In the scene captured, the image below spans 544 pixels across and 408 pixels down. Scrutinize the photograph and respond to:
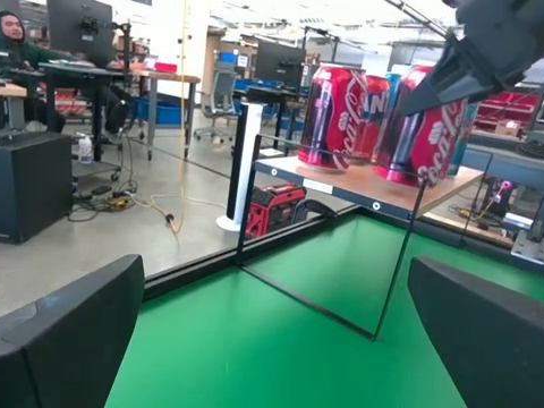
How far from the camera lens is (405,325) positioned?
417 millimetres

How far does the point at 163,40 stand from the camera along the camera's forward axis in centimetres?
403.9

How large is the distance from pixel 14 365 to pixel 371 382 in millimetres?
328

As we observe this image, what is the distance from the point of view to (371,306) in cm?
43.8

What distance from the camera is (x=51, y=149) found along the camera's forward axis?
2004 millimetres

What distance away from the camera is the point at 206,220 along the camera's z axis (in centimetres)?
261.9

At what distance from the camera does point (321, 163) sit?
43.8 centimetres

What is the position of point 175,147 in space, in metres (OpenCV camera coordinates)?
(-1.133, -0.652, 4.207)

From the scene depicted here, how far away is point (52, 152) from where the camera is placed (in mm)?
2023

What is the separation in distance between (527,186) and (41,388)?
77.4 centimetres

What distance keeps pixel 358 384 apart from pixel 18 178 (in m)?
2.013

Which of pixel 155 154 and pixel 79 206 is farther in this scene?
pixel 155 154

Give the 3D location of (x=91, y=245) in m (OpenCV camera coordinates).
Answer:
(-1.028, 0.235, 2.004)

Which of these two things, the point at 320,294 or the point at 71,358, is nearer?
the point at 71,358

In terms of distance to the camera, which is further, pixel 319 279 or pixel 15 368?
pixel 319 279

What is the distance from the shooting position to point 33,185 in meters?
1.893

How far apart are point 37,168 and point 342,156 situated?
6.616ft

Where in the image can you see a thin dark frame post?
[247,202]
